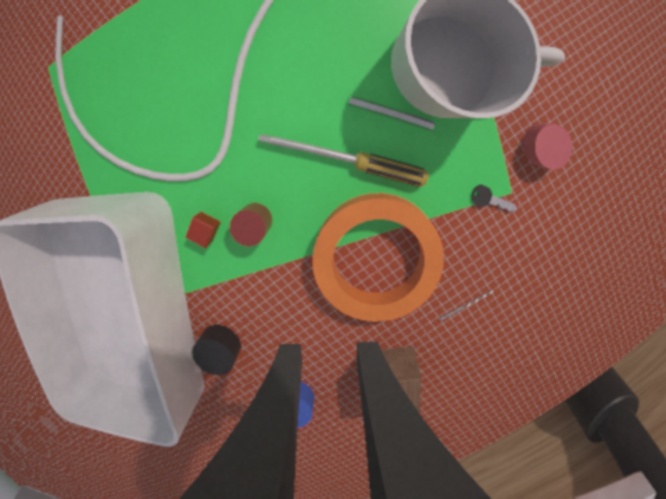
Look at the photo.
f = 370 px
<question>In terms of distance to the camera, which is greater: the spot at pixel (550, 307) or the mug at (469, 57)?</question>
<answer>spot at pixel (550, 307)</answer>
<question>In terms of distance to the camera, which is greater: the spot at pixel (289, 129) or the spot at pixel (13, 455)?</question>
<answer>spot at pixel (13, 455)</answer>
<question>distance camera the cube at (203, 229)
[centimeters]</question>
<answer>30.2</answer>
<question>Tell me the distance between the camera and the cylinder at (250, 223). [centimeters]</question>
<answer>29.0</answer>
